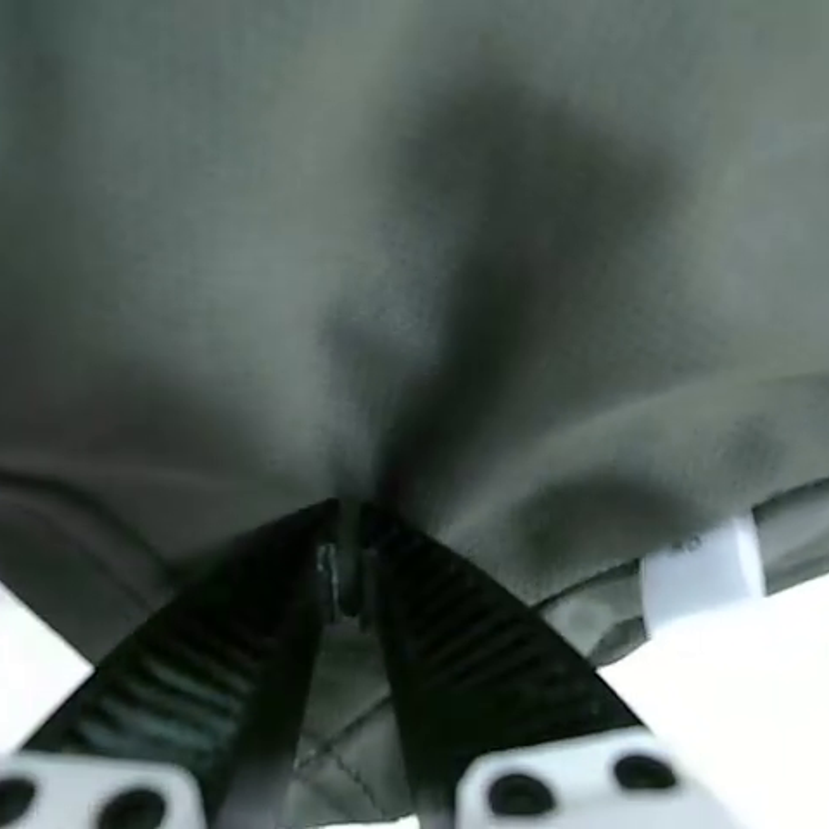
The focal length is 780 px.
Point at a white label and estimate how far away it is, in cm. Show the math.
Pixel: (712, 570)
Edge pixels: (642, 594), (758, 555)
Size in the image = √((758 - 642)² + (594 - 555)²) = 122 px
True size ≈ 1.9 cm
Depth = focal length × true size / size in the image = 780 × 1.9 / 122 = 12.1 cm
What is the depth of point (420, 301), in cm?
11.2
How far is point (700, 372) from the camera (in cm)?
11.4
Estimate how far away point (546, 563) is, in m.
0.13
